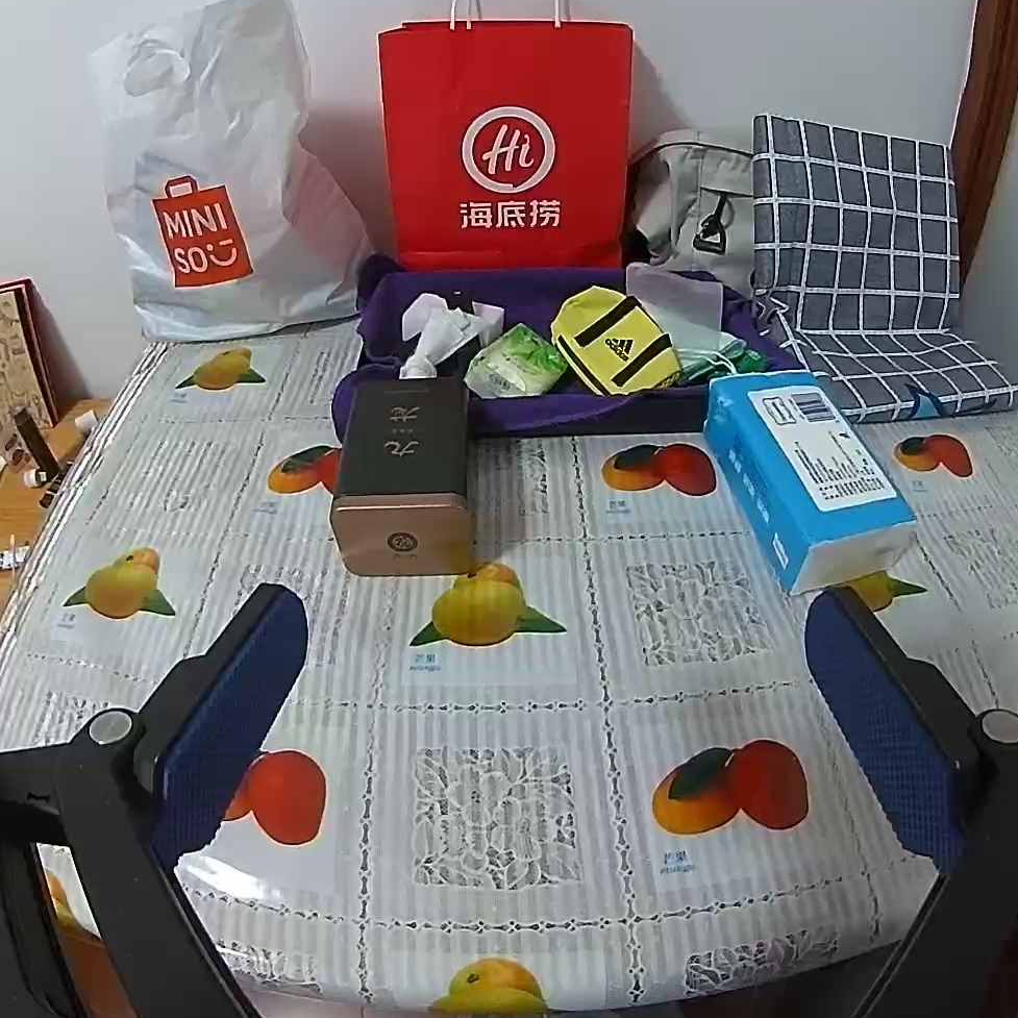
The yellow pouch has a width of 3.1 inches.
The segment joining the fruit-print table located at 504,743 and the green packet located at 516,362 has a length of 11.6 inches.
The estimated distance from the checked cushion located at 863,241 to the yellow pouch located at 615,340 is 11.5 inches.
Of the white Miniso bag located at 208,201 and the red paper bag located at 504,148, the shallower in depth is the white Miniso bag.
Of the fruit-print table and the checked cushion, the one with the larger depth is the checked cushion.
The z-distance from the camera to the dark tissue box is 14.3 inches.
